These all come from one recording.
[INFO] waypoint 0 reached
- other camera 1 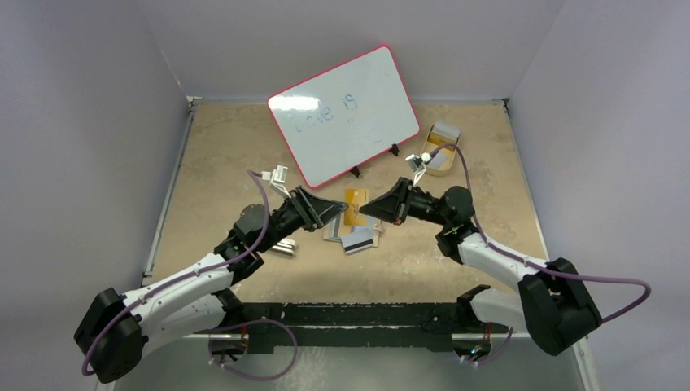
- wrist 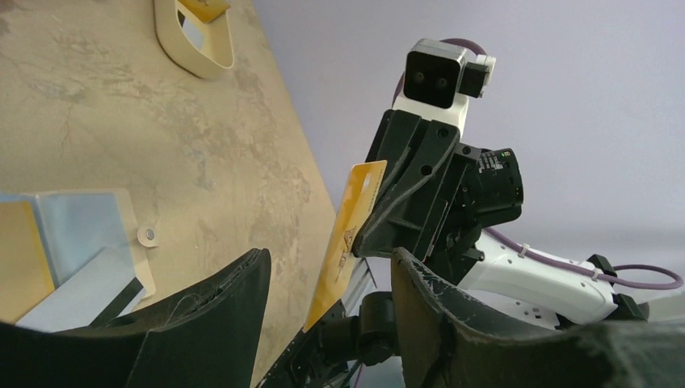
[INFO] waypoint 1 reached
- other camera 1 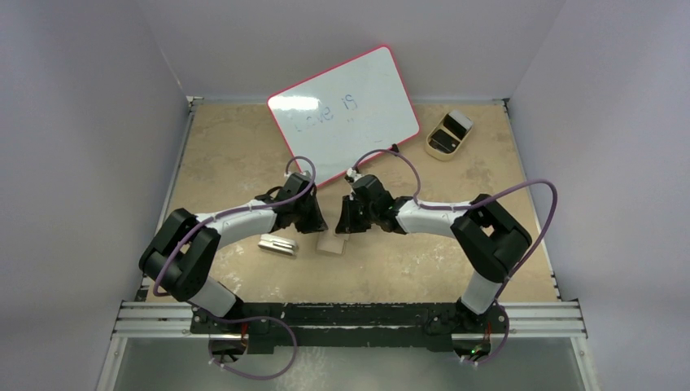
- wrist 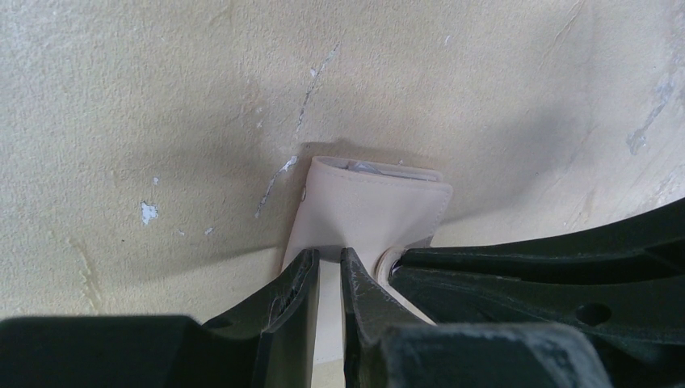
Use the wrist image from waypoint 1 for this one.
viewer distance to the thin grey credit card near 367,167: 15.5 cm
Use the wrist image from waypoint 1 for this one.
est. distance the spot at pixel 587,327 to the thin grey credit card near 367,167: 9.7 cm
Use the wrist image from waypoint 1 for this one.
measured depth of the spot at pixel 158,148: 11.5 cm
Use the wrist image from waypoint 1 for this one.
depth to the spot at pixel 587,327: 10.4 cm
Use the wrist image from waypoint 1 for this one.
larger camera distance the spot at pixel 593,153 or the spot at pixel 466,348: The spot at pixel 593,153
